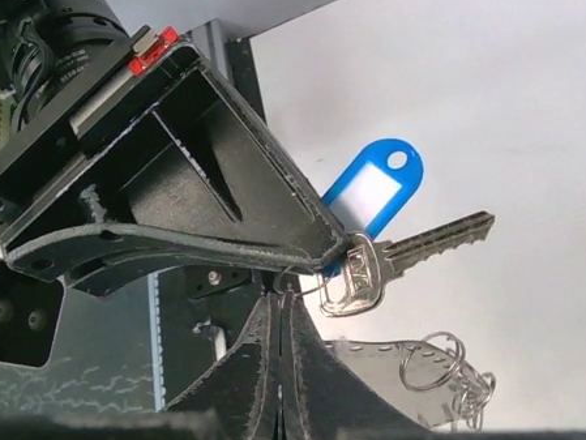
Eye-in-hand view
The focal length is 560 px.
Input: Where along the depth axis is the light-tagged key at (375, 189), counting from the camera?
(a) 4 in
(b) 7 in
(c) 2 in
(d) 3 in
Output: (b)
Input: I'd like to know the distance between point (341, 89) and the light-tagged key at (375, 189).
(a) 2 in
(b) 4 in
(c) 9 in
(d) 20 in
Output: (d)
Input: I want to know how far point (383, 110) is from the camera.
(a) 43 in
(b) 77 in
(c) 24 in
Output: (c)
